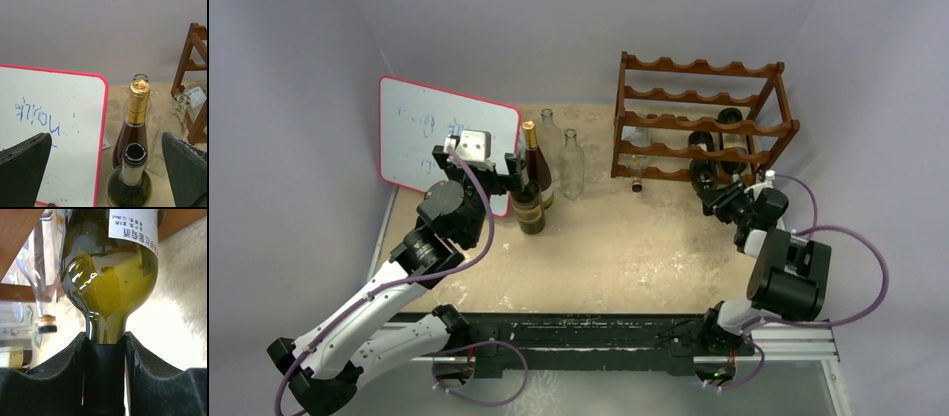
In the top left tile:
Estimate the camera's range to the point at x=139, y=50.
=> 64.0cm.
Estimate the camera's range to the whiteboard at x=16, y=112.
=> 41.4cm.
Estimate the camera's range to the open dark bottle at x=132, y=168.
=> 21.7cm.
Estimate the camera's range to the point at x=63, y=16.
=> 54.6cm.
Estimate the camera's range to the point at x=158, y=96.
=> 68.6cm.
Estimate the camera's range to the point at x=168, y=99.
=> 67.1cm.
